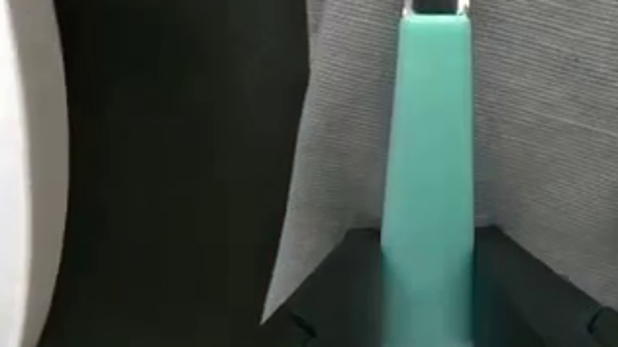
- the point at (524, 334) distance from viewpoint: 7 cm
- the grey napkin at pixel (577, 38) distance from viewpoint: 9 cm
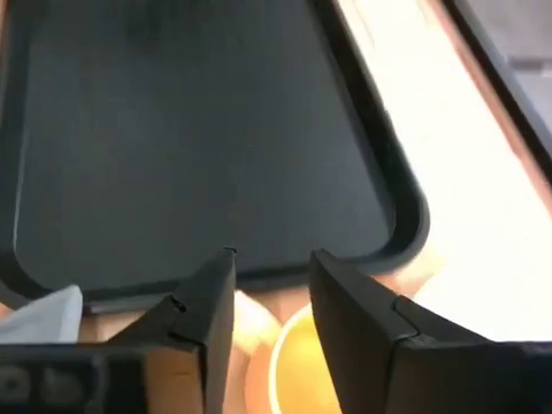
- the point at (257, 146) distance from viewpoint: 34 cm
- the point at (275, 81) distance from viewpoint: 39 cm
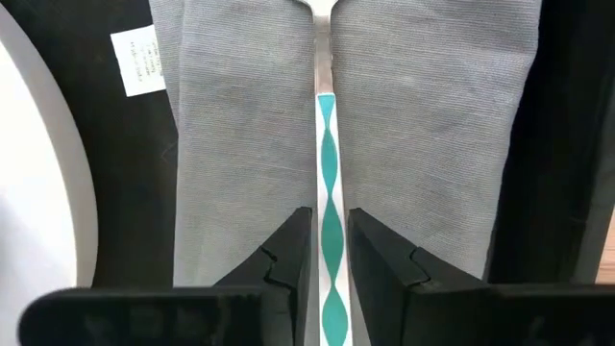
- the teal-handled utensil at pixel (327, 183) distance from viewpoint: 11 cm
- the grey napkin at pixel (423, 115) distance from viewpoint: 11 cm
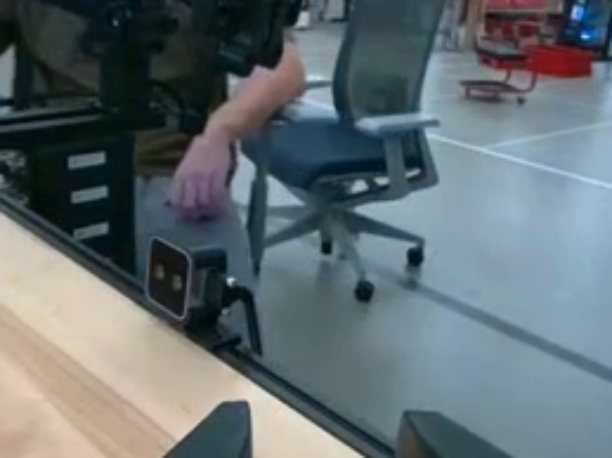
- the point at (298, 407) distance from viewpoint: 41 cm
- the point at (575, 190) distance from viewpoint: 314 cm
